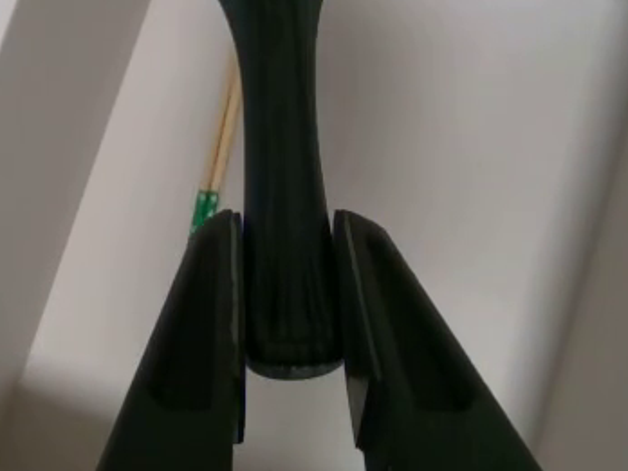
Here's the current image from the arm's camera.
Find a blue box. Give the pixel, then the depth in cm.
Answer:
No blue box in this image.
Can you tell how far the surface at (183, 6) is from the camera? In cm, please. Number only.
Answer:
40.9
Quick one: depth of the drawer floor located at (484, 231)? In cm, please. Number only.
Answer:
40.7
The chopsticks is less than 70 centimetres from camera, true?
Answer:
Yes.
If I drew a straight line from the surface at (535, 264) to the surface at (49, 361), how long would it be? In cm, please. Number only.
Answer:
33.1
